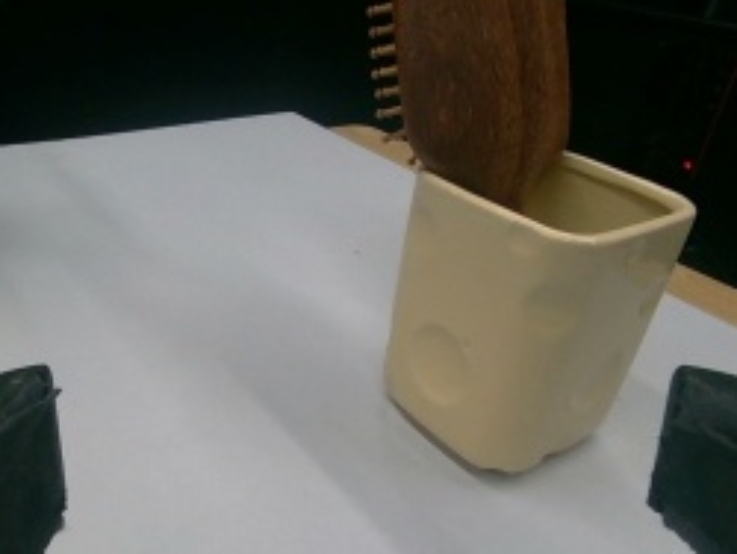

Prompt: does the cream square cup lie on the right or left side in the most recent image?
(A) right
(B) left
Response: A

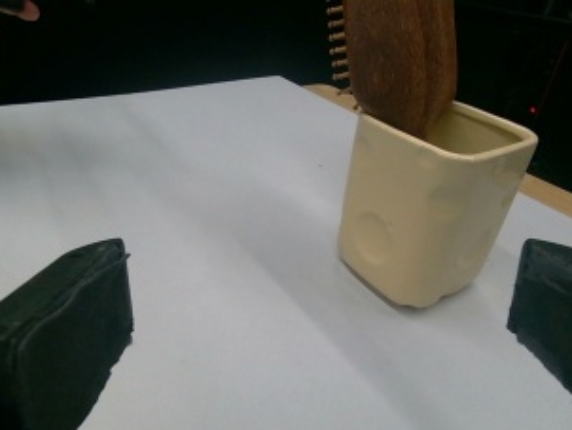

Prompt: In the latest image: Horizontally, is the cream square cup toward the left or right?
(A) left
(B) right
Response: B

